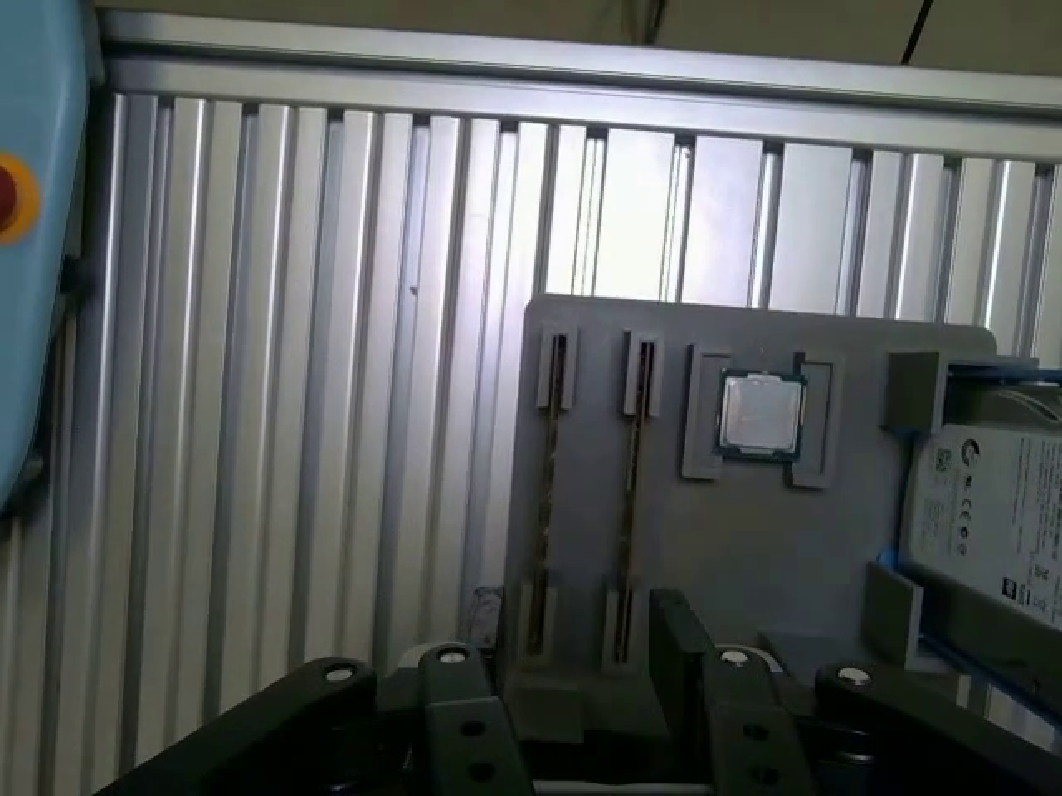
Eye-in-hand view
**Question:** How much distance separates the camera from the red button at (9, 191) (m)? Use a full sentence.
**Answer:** The distance between the lens and the red button at (9, 191) is 0.26 m.

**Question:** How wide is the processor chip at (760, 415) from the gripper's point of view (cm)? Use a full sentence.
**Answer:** Side to side, the width of the processor chip at (760, 415) is about 3 cm.

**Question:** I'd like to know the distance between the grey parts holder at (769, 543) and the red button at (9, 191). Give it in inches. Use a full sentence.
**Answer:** Taking depth into account, the grey parts holder at (769, 543) and the red button at (9, 191) are 14 in apart.

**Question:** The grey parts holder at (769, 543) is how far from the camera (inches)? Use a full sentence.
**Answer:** In camera coordinates, the grey parts holder at (769, 543) has a depth of 11 in.

